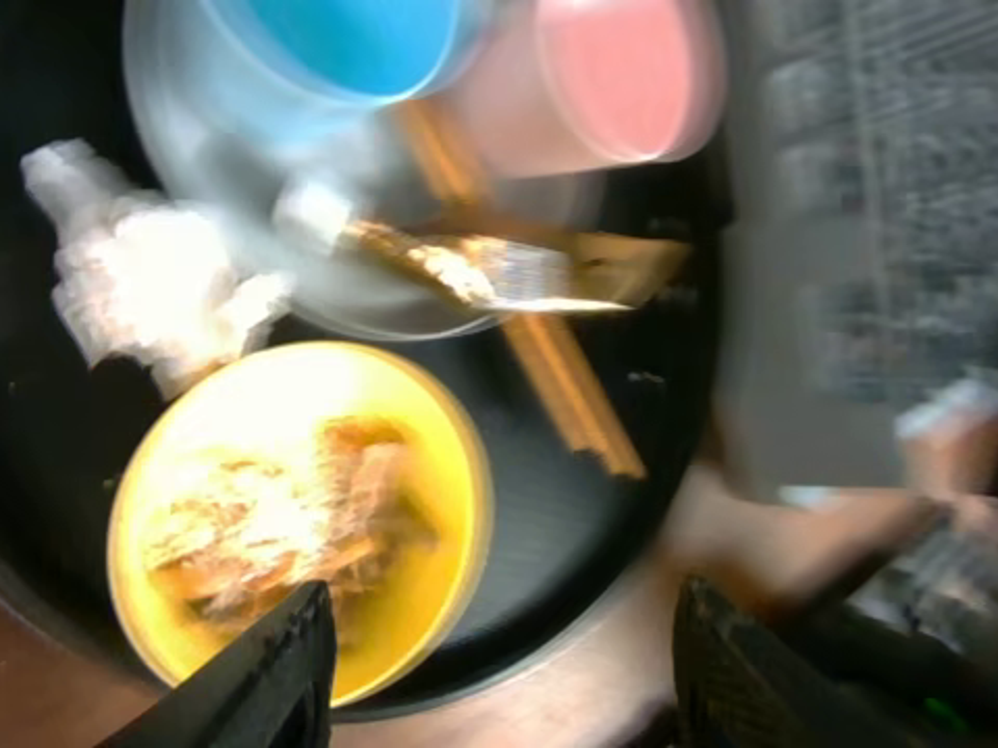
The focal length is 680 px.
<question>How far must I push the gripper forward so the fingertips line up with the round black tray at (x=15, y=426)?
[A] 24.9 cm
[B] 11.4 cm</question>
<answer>[B]</answer>
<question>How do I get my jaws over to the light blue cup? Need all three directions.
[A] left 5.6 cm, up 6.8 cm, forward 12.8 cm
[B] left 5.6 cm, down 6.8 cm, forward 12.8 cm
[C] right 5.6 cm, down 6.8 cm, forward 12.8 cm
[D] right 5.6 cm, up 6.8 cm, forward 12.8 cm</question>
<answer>[A]</answer>
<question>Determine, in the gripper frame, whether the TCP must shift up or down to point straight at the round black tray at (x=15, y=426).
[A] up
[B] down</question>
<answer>[B]</answer>
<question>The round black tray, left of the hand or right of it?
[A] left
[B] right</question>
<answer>[A]</answer>
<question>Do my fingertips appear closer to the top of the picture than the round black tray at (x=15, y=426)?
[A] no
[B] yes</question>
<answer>[A]</answer>
